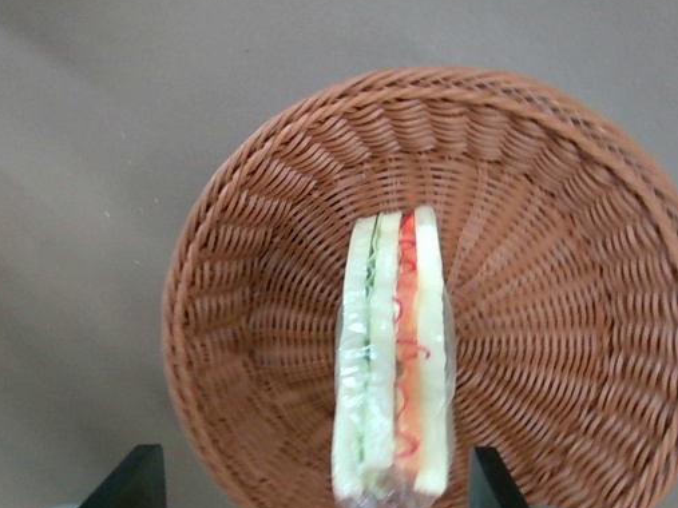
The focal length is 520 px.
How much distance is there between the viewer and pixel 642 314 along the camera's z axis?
273mm

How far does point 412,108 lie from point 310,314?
0.14 m

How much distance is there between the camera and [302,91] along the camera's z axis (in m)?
0.32

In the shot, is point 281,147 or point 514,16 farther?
point 514,16

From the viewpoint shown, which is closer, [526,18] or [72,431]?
[526,18]

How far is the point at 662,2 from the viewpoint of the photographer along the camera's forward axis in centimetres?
28.3

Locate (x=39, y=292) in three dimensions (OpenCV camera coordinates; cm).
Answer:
(-20.7, 2.7, 36.5)

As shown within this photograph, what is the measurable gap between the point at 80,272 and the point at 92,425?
11.2 cm

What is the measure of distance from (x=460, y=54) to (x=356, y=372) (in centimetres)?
19.3

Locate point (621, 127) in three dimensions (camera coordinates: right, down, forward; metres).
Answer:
(0.161, -0.072, 0.294)

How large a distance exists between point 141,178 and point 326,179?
0.12m

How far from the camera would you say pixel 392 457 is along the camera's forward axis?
209 millimetres

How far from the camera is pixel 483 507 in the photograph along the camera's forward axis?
0.403ft

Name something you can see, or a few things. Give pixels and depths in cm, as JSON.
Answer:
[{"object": "basket", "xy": [264, 187], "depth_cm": 28.9}, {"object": "sandwich", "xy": [393, 376], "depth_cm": 23.0}]

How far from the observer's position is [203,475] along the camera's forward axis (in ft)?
1.19

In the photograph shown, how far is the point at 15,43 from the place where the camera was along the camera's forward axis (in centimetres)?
34.6

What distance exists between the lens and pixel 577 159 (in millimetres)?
254

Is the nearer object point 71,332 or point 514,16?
point 514,16
